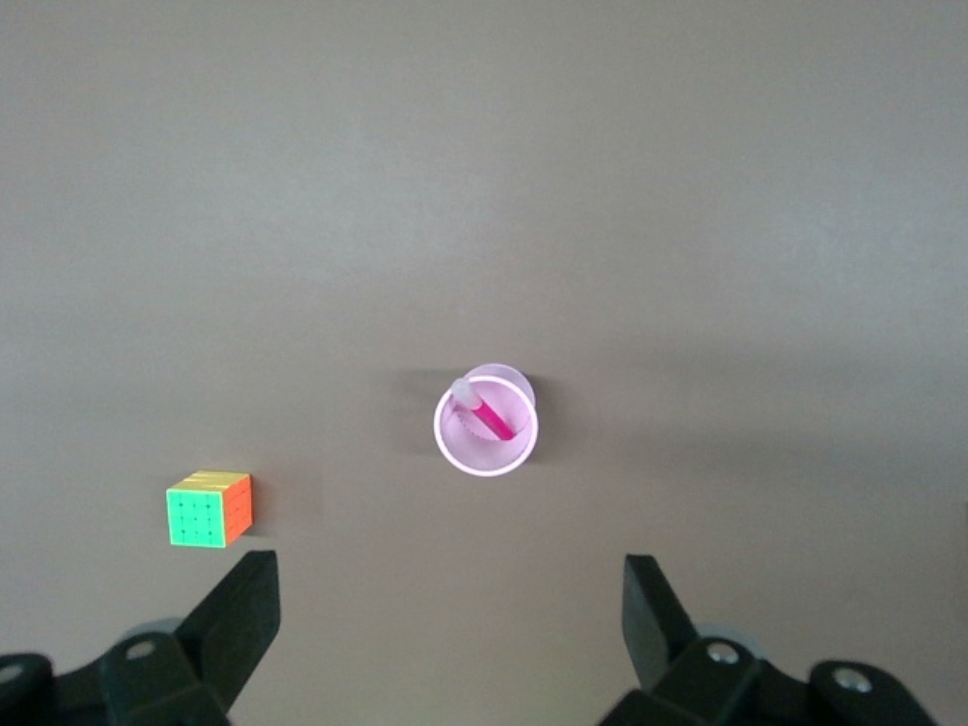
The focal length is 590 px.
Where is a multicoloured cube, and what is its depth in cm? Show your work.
Pixel: (209, 505)
Edges: (209, 472), (209, 546)
Span in pixels = 546 − 472 = 74 px
Real span ≈ 7.7 cm
Distance = focal length × real span / span in pixels = 590 × 7.7 / 74 = 61.4 cm
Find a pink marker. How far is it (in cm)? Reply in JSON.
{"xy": [462, 392], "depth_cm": 51.3}
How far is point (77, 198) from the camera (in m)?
0.607
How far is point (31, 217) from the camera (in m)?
0.614
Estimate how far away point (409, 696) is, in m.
0.663
